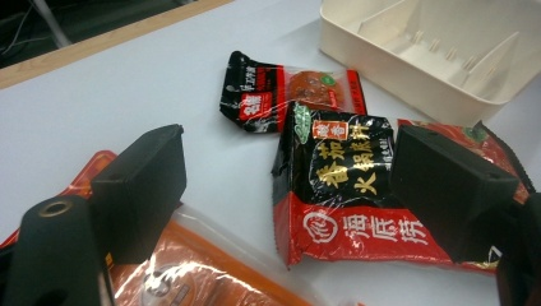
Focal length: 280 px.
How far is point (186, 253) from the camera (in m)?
0.19
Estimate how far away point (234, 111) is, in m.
0.28
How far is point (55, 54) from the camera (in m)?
0.38
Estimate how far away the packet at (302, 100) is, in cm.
29.6
